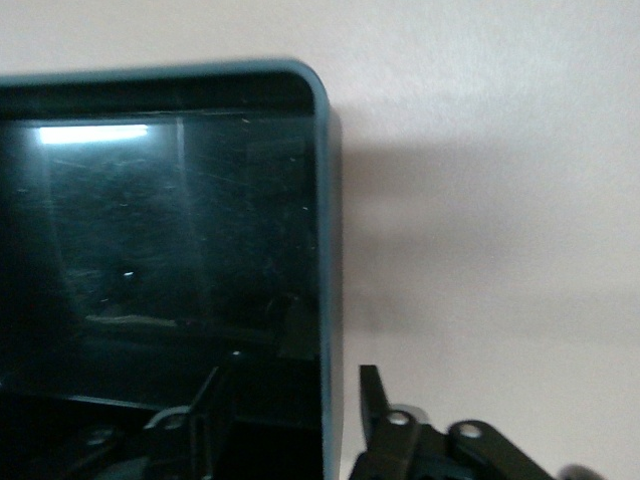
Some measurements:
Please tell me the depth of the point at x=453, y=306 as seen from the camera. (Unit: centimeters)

~24.8 centimeters

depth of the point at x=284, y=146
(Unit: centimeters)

~23.9 centimeters

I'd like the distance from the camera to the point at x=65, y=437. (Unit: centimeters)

~29.9 centimeters

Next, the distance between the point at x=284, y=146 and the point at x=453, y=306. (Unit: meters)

~0.147 meters

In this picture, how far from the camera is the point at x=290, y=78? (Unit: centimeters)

~13.7 centimeters

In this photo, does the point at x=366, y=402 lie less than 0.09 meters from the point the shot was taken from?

No

